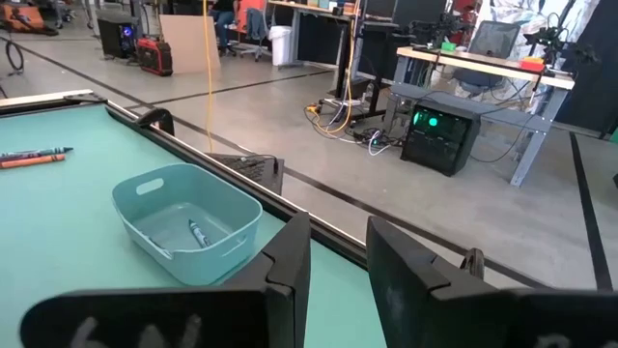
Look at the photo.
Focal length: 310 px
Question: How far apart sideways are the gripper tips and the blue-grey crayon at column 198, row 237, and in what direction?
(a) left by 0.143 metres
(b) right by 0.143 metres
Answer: a

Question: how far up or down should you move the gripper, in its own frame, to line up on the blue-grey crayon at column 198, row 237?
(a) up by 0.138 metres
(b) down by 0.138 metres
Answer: b

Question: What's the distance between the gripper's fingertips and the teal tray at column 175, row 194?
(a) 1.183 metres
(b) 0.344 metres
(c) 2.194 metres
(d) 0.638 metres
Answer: b

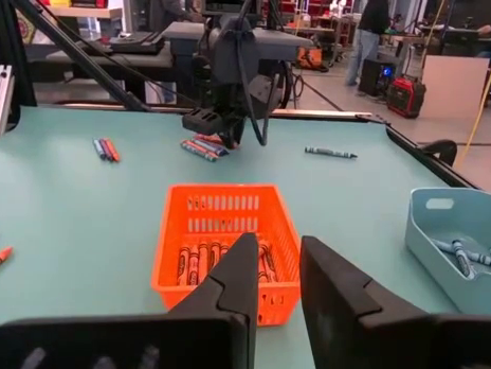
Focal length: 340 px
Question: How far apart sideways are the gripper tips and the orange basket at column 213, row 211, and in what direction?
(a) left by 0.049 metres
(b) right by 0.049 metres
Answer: a

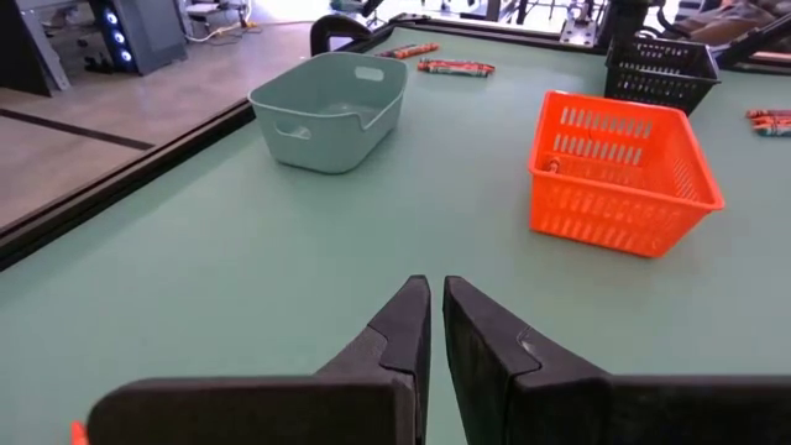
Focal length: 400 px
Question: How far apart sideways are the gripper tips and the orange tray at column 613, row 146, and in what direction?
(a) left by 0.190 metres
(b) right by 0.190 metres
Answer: b

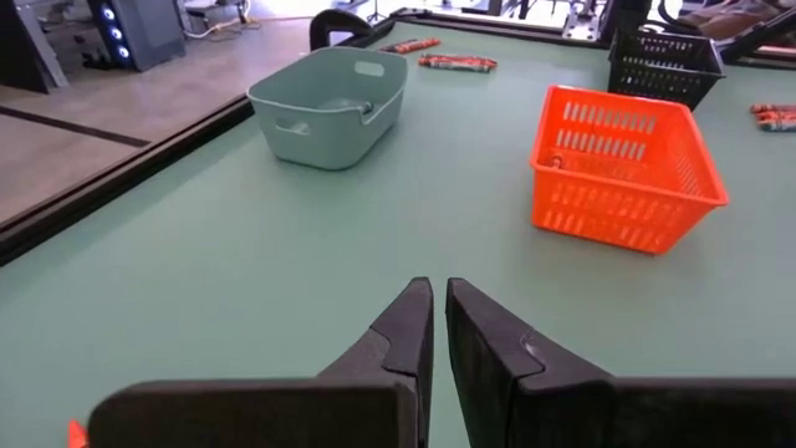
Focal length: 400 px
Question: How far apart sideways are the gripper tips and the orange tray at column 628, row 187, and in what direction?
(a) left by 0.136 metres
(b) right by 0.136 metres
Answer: b

